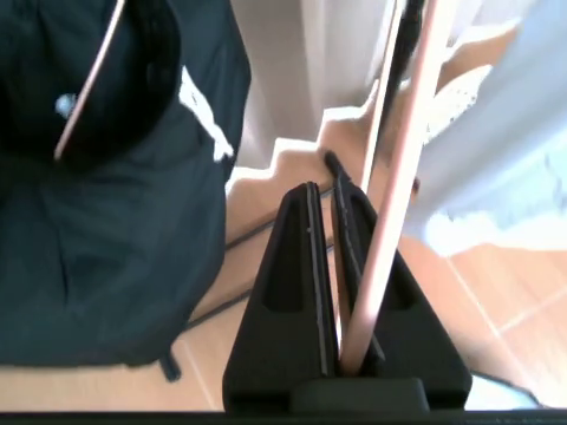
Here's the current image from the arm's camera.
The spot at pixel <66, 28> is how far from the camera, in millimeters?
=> ~279 millimeters
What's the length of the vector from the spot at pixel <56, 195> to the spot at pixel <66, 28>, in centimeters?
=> ~11.9 centimeters
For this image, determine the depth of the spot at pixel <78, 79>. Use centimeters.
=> ~28.9 centimeters
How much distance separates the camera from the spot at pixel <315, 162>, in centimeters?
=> ~131.9 centimeters
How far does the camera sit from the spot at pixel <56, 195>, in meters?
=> ~0.278 meters
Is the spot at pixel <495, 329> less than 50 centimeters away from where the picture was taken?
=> no
